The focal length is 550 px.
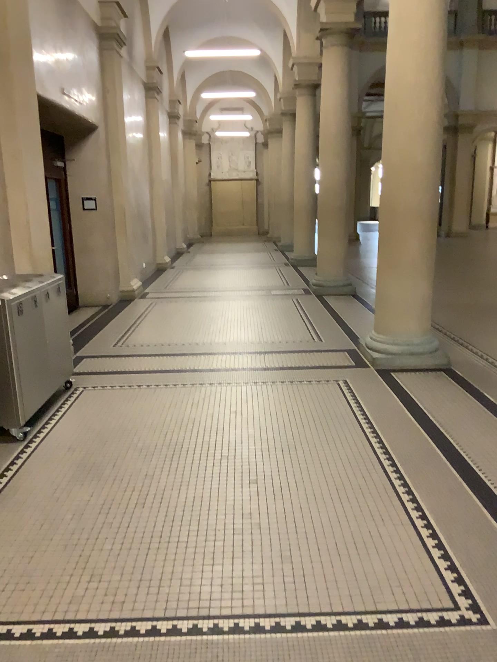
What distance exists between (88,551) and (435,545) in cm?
160

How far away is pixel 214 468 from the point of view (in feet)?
10.9

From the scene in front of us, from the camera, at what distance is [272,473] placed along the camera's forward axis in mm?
3234

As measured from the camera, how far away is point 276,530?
268cm

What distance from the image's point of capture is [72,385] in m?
4.78

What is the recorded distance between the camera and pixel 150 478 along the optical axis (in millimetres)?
3199

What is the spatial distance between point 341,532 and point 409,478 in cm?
68

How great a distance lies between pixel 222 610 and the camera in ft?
7.10

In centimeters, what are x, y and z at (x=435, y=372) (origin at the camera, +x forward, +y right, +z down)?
(493, 168, 44)

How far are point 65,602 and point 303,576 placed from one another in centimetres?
99

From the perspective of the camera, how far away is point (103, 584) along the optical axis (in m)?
2.33

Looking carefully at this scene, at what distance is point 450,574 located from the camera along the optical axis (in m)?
2.34

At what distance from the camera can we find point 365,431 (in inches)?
147

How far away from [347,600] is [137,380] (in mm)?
3101

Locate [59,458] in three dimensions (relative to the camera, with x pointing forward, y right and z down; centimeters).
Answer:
(347, -119, 85)

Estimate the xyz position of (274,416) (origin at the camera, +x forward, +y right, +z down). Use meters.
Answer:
(4.09, 0.20, 0.69)

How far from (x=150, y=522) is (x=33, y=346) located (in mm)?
1777
